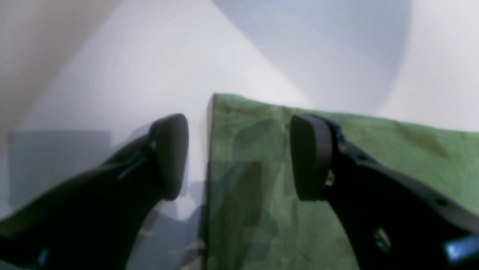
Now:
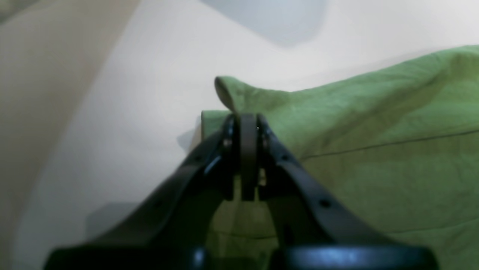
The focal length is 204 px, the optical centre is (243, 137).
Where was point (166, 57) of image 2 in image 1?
[164, 106]
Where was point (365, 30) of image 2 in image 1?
[435, 120]
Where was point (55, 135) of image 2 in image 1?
out of view
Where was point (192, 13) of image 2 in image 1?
[220, 39]
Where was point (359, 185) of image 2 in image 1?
out of view
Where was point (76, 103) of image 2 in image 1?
out of view
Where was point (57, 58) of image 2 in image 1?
out of view
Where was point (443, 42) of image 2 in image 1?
out of view
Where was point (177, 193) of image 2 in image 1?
on the gripper
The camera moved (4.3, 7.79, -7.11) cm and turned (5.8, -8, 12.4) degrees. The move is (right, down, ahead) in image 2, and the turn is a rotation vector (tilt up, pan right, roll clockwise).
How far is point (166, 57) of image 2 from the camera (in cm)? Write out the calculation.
Same point in image 1: (164, 106)
Lens distortion: small
With the camera's turn undone = (164, 106) rotated by (-5.8, 8, -12.4) degrees = (193, 141)
Disparity in y = 141 - 57 = 84 px
Pixels from centre = 141 - 137 = 4 px
Depth = (focal length · move down - pixels from centre · move ahead) / disparity = (204 · 7.79 - 4 · (-7.11)) / 84 = (1589.16 - (-28.44)) / 84 = 1617.6 / 84 = 19.3 cm
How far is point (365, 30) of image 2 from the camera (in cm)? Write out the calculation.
Same point in image 1: (435, 120)
Lens distortion: small
With the camera's turn undone = (435, 120) rotated by (-5.8, 8, -12.4) degrees = (486, 90)
Disparity in x = 486 - 365 = 121 px
Pixels from centre = 486 - 243 = 243 px
Depth = (focal length · move right - pixels from centre · move ahead) / disparity = (204 · 4.3 - 243 · (-7.11)) / 121 = (877.2 - (-1727.73)) / 121 = 2604.93 / 121 = 21.5 cm
